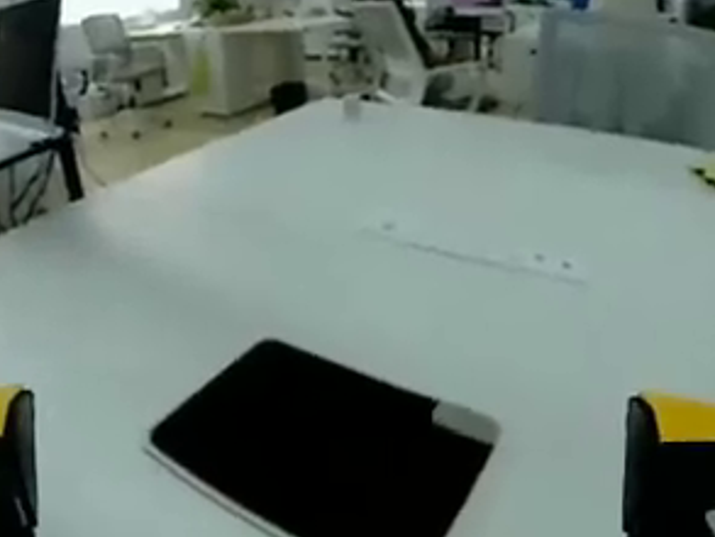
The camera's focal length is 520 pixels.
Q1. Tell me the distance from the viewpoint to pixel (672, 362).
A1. Approx. 42.0 centimeters

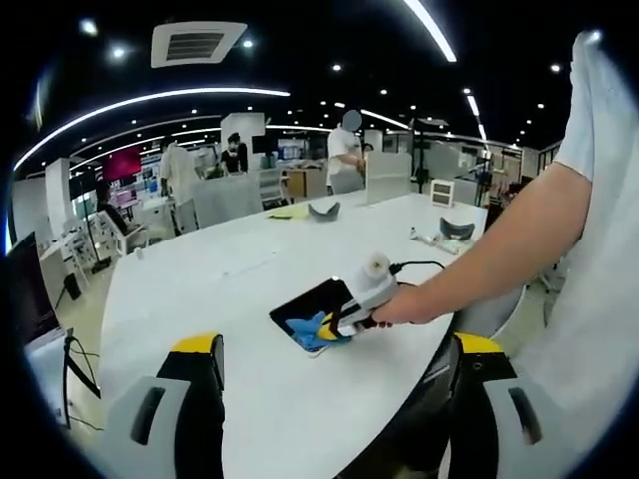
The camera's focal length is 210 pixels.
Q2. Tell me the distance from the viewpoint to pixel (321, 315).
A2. Approx. 42.8 centimeters

